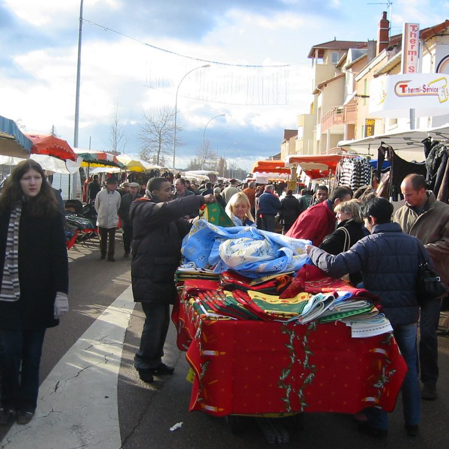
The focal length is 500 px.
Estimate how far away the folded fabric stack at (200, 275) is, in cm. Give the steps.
Edge pixels: (174, 277), (219, 274)
Physical size ≈ 35.9 cm
Apparent size = √((219 - 174)² + (277 - 274)²) = 45 px
Distance = focal length × physical size / apparent size = 500 × 35.9 / 45 = 398.9 cm
